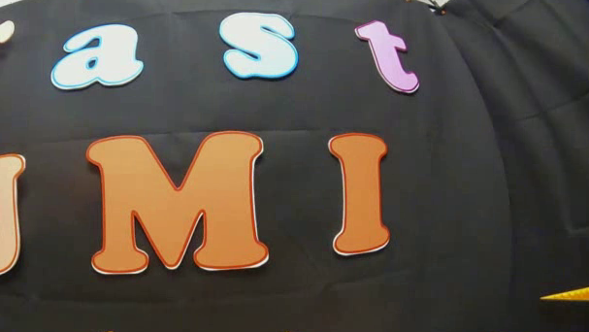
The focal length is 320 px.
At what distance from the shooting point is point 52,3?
0.684m

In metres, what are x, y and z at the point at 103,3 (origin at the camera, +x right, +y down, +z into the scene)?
(-0.548, -0.634, 0.742)

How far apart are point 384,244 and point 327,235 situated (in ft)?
0.617

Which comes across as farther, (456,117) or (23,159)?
(456,117)

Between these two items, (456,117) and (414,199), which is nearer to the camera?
(414,199)

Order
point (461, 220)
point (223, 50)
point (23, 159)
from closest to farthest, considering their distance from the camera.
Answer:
point (23, 159) → point (223, 50) → point (461, 220)

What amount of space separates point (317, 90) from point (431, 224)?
0.571 m

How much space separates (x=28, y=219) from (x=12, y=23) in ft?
2.573

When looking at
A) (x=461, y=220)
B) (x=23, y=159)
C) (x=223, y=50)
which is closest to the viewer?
(x=23, y=159)

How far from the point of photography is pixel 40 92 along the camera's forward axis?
598 mm

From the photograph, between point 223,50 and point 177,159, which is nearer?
point 177,159

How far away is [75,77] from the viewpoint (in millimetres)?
642

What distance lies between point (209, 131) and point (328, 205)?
0.365 meters

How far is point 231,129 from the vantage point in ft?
2.471

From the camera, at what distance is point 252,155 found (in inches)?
29.28

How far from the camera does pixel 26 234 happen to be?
502mm

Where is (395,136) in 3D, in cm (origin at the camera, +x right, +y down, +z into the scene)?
(32.1, -10.9, 94.1)

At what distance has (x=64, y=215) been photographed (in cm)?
54.9

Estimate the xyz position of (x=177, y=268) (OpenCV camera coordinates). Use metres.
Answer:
(-0.256, 0.262, 0.624)

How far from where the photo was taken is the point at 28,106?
1.892 ft

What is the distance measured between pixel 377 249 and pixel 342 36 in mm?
775

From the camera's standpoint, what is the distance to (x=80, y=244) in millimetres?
550

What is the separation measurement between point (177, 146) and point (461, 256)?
988 mm
